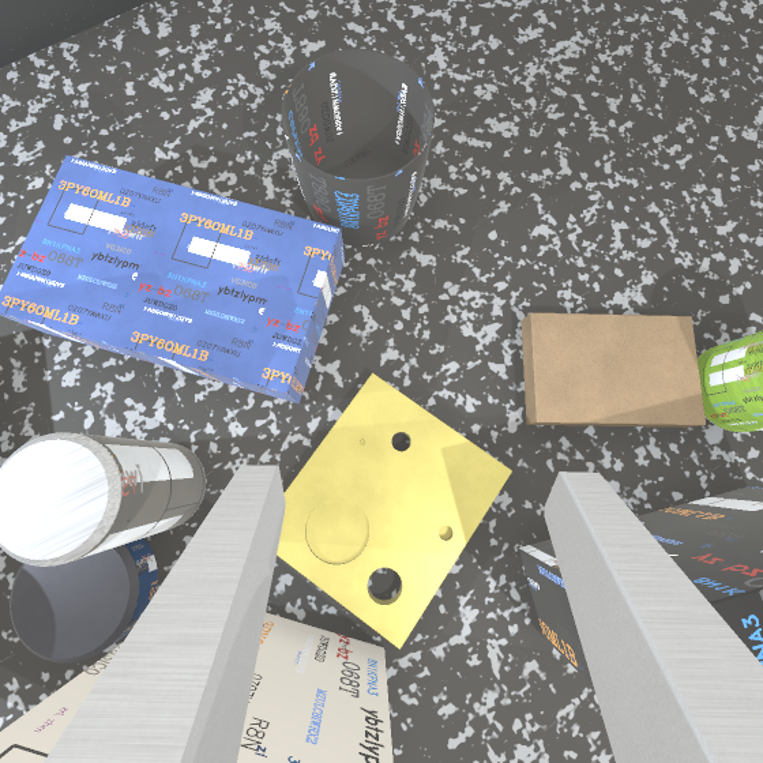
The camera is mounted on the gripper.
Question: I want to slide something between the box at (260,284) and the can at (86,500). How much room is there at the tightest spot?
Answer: 5.7cm

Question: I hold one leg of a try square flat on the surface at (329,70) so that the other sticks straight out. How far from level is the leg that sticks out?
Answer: 0°

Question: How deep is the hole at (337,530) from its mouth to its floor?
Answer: 0.3cm

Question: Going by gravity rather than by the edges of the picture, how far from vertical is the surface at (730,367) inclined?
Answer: 0°

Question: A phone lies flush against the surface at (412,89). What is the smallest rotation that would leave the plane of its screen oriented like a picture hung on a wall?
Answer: 0°

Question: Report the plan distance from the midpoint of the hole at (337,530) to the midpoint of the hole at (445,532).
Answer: 8.2cm

